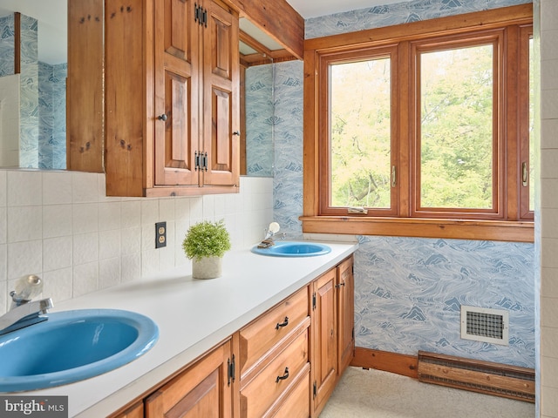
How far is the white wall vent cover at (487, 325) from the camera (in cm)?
251.8
